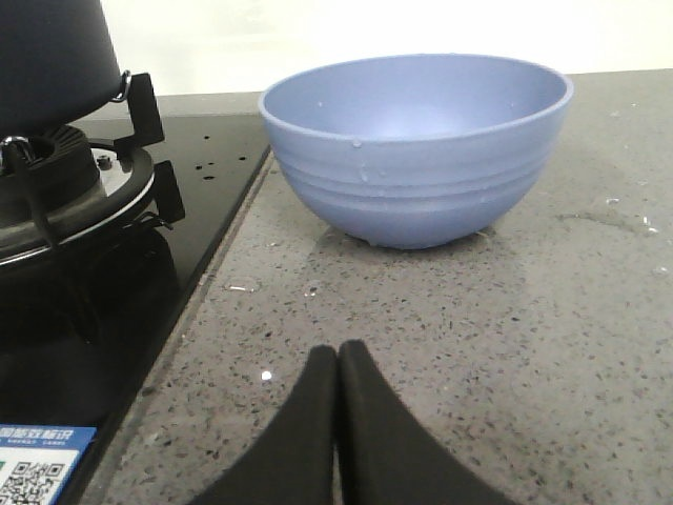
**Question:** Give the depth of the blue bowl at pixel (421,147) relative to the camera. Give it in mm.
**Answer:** Approx. 190mm

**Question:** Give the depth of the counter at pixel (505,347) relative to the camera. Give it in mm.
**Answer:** Approx. 197mm

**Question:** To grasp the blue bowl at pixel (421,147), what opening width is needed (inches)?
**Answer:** Approx. 4.7in

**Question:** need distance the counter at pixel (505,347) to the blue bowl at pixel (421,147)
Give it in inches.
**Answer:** Approx. 3.2in

